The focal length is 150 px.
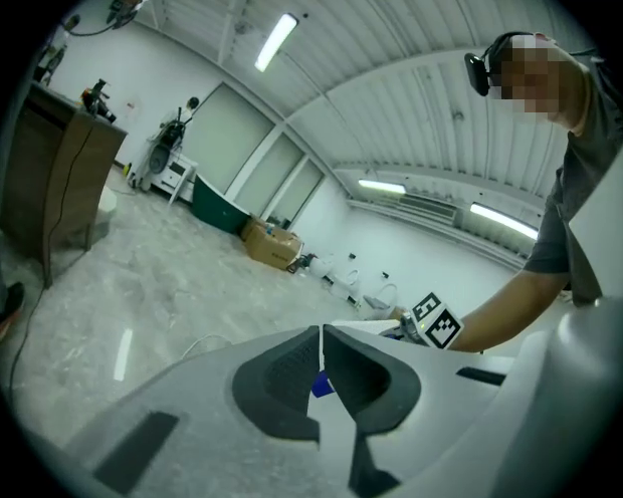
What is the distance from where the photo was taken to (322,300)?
8.419 feet

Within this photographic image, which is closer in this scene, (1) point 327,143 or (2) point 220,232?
(2) point 220,232

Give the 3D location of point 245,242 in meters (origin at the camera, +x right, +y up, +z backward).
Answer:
(-1.236, 0.125, -2.729)

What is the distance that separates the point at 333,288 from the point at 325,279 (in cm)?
92.3

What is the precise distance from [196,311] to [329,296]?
2576 mm

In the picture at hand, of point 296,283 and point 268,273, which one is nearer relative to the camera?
point 268,273

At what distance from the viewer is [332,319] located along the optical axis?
201.7 centimetres

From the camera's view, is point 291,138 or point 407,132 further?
point 291,138

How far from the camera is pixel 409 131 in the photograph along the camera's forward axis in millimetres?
1647

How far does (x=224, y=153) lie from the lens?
269.5 centimetres

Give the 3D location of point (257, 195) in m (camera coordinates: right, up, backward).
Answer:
(-1.283, 1.285, -3.416)

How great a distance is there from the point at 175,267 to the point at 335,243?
421.3 cm

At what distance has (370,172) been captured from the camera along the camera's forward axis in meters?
2.890

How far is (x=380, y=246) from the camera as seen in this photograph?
12.415 feet

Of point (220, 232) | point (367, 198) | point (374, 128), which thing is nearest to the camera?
point (374, 128)

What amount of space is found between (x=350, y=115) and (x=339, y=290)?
3.600 m

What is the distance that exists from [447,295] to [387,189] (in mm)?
2557

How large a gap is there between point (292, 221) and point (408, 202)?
293.1cm

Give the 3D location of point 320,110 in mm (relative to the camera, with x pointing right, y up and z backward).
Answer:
(141, 2561, -2243)

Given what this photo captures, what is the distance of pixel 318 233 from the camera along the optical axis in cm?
460.2

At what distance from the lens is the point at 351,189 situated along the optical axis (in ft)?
14.018

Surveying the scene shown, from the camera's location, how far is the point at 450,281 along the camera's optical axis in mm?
2435

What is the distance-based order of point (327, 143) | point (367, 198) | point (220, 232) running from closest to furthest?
point (220, 232), point (327, 143), point (367, 198)
